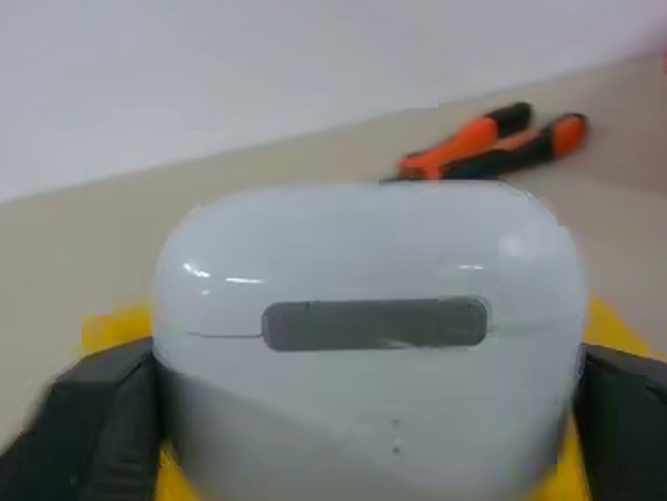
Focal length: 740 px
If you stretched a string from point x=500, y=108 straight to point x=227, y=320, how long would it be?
Approximately 43.5 cm
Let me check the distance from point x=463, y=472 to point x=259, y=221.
Approximately 3.9 cm
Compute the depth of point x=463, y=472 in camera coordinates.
Approximately 8.8 cm
